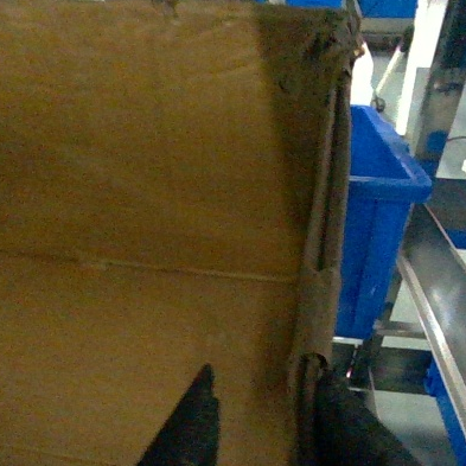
tool tip to the brown cardboard box near [132, 164] along axis: 21.2 cm
the brown cardboard box near [132, 164] left/right of gripper: left
